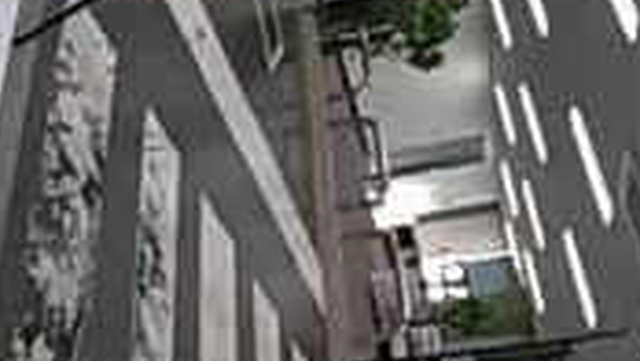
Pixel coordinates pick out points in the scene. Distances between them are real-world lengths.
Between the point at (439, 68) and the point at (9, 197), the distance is 9292 mm.
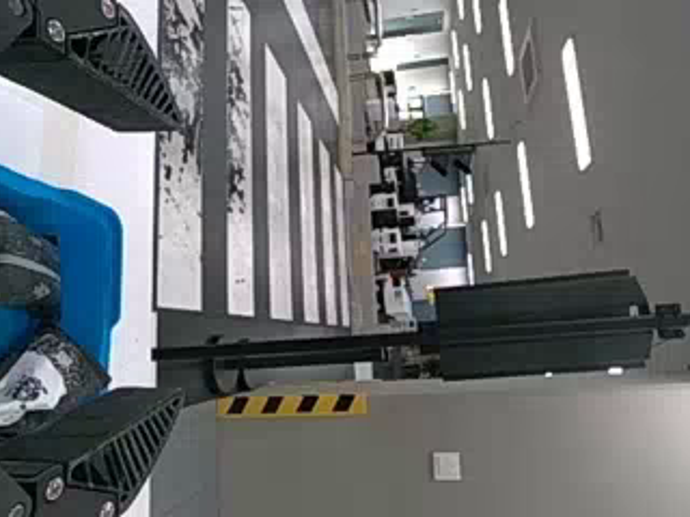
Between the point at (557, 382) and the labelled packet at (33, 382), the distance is 2458 mm.
